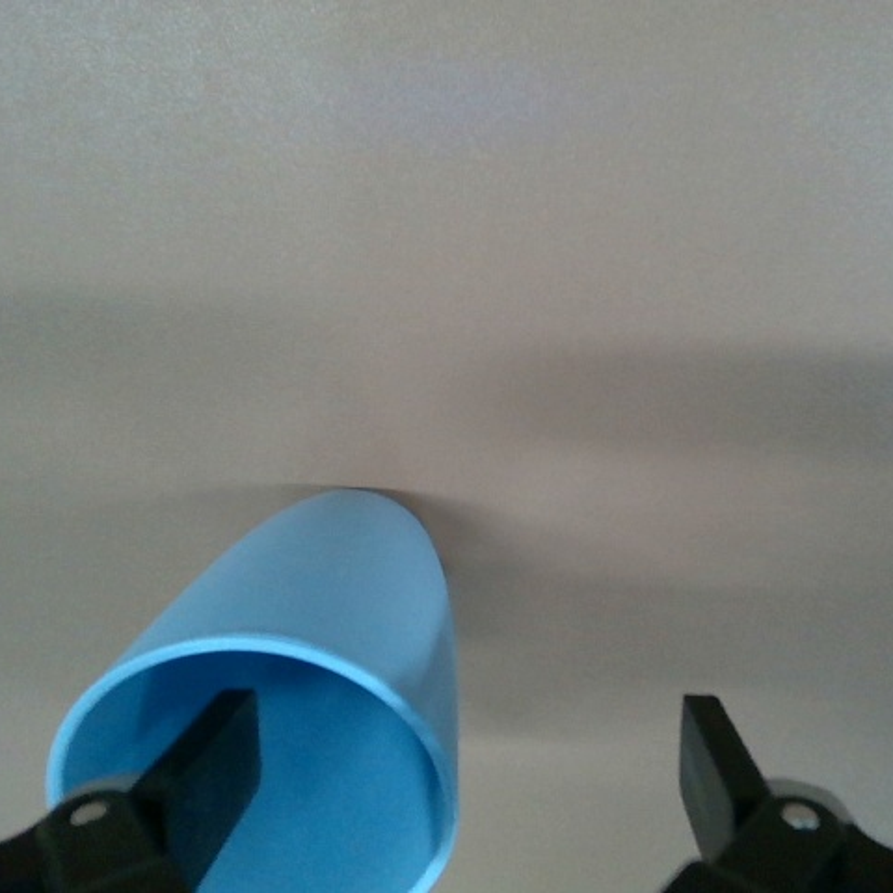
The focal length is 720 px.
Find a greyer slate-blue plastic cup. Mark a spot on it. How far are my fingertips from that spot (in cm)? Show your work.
Where the fingertips would meet: pixel (476, 711), depth ≈ 16.4 cm
Greyer slate-blue plastic cup: pixel (322, 614), depth ≈ 14.2 cm
Ahead = object depth − fingertip depth = 14.2 − 16.4 = -2.2 cm
Right of the fingertips ≈ -2.9 cm
Down from the fingertips ≈ -2.7 cm
Distance = √(ahead² + right² + down²) = √((-2.2)² + (-2.9)² + (-2.7)²) = 4.5 cm
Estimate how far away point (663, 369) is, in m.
0.218
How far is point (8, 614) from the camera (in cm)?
24.8
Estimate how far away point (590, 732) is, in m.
0.262
